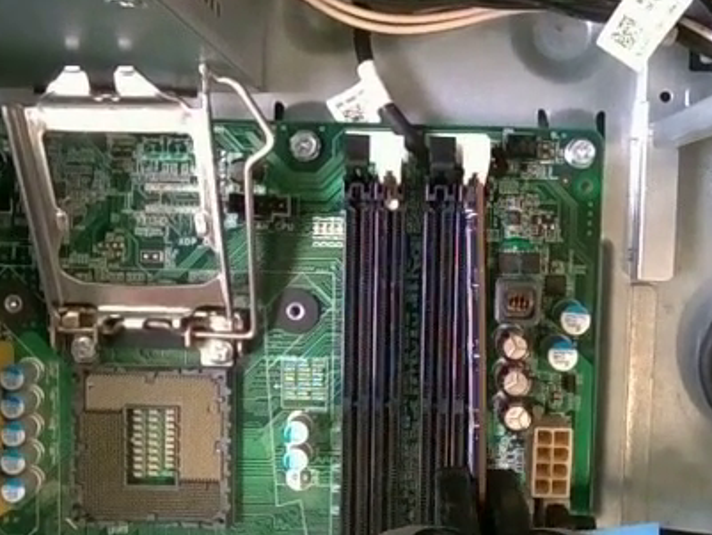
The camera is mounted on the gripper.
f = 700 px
- pixel (18, 496) to the small round capacitors seen at (517, 374) straight line: 13.1 centimetres.
- depth at pixel (18, 496): 18.8 centimetres.
- the small round capacitors seen at (517, 374) z-depth: 17.3 centimetres.
- Euclidean pixel (213, 429)–pixel (471, 420): 6.8 centimetres.
- viewer distance to pixel (400, 427): 18.1 centimetres.
- pixel (162, 157) ↔ pixel (199, 116) distance: 3.1 centimetres.
- camera-to-pixel (162, 157) distance: 18.8 centimetres.
